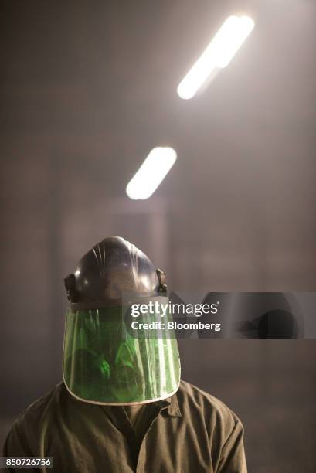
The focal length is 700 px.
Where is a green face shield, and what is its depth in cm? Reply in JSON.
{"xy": [118, 358], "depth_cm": 161.1}
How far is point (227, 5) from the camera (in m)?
2.10
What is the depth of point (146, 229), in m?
2.08
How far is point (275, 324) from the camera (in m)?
1.86
